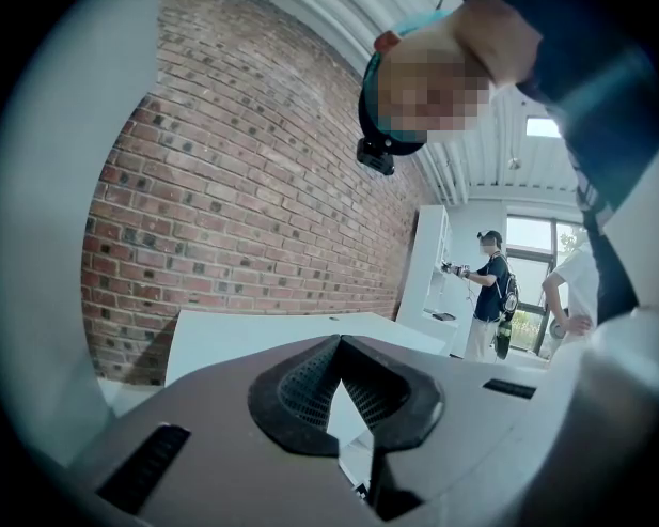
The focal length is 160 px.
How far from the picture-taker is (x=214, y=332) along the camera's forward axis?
437mm

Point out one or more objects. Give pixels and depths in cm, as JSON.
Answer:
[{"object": "brick wall", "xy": [226, 202], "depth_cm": 53.1}]

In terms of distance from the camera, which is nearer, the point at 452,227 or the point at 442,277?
the point at 442,277

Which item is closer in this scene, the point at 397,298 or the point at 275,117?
the point at 275,117

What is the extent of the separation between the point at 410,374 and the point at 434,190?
2.800 meters

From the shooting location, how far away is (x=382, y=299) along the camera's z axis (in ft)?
4.637

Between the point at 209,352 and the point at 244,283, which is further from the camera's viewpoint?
the point at 244,283

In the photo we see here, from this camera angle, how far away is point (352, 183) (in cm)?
93.3

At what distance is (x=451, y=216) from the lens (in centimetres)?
226.0

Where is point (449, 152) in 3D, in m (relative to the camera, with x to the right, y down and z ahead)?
(1.298, -1.215, 1.283)

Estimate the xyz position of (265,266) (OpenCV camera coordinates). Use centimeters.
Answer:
(-27.9, 1.5, 67.9)

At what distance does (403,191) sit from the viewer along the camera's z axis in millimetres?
1382

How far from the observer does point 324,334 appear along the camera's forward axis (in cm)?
67.2

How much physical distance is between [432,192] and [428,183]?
197 millimetres

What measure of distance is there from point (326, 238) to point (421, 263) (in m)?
1.117

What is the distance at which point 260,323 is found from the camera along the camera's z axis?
24.17 inches

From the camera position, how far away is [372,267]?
1.215m

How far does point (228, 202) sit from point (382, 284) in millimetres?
1262
